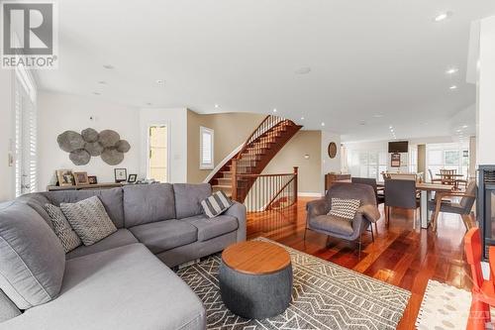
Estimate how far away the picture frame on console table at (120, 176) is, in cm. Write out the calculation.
Opposite edges: (120, 168), (120, 182)
Actual size ≈ 31.6 cm
Apparent size = 182 − 168 = 14 px
Focal length ≈ 220 px
Distance = focal length × actual size / apparent size = 220 × 31.6 / 14 = 496.6 cm
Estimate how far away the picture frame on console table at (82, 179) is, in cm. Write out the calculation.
Opposite edges: (74, 178), (88, 178)
Actual size ≈ 27.2 cm
Apparent size = 88 − 74 = 14 px
Distance = focal length × actual size / apparent size = 220 × 27.2 / 14 = 427.4 cm
